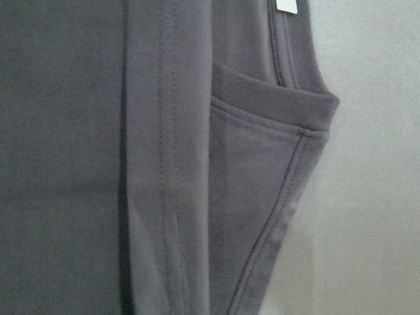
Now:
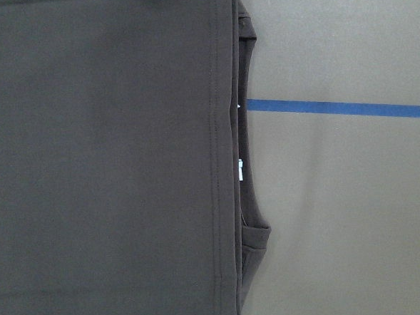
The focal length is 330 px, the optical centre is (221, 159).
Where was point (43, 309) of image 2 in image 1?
out of view
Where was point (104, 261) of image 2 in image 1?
[3, 142]
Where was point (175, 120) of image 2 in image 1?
out of view
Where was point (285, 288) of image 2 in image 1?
[351, 206]
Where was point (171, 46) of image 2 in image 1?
out of view
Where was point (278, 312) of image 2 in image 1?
[339, 246]
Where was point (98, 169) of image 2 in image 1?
out of view
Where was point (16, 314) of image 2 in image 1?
out of view
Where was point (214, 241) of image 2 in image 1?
[247, 113]
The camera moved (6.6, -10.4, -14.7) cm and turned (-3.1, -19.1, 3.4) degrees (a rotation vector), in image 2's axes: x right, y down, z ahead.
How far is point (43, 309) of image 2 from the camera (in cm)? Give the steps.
In image 1: out of view, so can't triangulate
Estimated depth ≈ 30.8 cm
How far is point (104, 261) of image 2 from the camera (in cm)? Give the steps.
In image 1: (3, 142)
Lens distortion: small
With the camera's turn undone = (3, 142) rotated by (3.1, 19.1, -3.4) degrees = (135, 136)
Parallax in y = 136 − 261 = -125 px
Pixels from centre = 136 − 159 = -23 px
Depth = (focal length × move down − pixels from centre × move ahead) / parallax = (330 × (-10.4) − (-23) × (-14.7)) / (-125) = (-3432 − 338.1) / (-125) = -3770.1 / (-125) = 30.2 cm
